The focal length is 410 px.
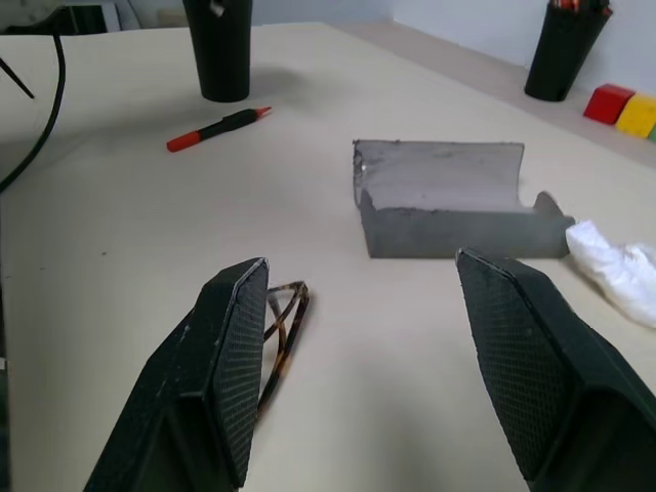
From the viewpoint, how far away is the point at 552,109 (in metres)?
0.58

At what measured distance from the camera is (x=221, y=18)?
424 millimetres

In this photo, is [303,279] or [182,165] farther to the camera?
[182,165]

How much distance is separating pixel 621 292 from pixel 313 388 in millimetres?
211

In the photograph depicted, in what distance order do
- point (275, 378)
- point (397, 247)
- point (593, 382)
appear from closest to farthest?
point (593, 382)
point (275, 378)
point (397, 247)

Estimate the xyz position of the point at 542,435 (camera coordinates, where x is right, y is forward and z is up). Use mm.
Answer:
(35, 65, -31)

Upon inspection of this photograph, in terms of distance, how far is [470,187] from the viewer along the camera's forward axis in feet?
1.22

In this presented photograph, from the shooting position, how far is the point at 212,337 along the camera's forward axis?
2.60 inches

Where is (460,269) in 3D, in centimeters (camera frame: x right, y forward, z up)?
(3.5, 10.5, -0.6)

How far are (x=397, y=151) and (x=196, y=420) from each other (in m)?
0.32

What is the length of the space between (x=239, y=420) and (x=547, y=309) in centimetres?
5.6

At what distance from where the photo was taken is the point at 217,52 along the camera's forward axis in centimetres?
44.6

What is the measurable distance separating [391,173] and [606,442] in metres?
0.31

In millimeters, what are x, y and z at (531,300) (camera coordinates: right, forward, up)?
(35, 70, -9)

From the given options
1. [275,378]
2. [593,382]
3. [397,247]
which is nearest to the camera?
[593,382]

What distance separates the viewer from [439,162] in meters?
0.35

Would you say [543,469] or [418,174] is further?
[418,174]

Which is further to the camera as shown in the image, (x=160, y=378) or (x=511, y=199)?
(x=511, y=199)

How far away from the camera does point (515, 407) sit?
0.241 feet

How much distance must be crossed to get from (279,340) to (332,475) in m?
0.07

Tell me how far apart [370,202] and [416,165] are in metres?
0.08

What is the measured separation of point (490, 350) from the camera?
84 mm

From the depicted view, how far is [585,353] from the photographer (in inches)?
2.38
